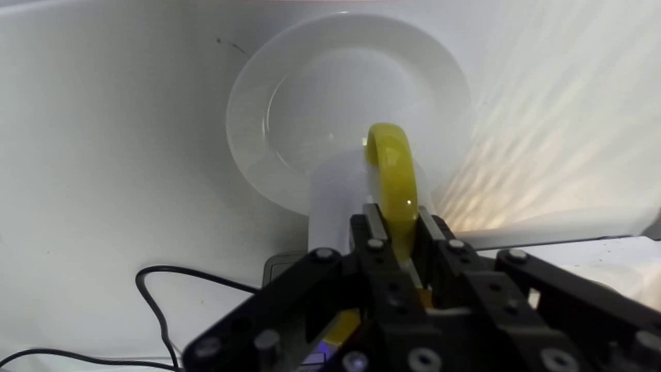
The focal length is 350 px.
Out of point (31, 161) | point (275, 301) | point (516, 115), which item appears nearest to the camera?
point (275, 301)

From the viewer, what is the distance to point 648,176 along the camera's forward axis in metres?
0.338

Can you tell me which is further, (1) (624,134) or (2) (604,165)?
(2) (604,165)

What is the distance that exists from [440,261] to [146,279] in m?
0.419

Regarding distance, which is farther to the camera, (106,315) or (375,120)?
(106,315)

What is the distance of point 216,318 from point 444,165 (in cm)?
39.0

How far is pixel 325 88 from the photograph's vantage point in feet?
0.868

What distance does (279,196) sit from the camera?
32.3cm

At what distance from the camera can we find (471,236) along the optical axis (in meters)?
0.394

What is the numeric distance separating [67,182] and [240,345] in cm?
33.3

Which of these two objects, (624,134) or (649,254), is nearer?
(624,134)

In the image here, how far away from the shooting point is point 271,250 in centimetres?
40.5

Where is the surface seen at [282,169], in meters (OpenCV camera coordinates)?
(-0.037, -0.014, 0.312)

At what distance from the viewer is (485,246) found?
16.04 inches

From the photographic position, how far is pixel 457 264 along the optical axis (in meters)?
0.115

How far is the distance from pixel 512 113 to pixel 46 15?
13.36 inches

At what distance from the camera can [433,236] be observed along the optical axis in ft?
0.442

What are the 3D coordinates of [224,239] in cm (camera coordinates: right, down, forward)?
(-11.1, 6.0, 39.0)

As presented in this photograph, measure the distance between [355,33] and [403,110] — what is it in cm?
7.4

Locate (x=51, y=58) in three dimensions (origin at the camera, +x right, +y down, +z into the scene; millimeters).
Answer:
(-192, -89, 248)

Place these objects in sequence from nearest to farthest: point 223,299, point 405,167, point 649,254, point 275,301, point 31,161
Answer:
point 275,301
point 405,167
point 31,161
point 649,254
point 223,299

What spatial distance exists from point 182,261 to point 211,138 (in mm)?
190

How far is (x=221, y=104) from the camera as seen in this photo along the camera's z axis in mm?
275
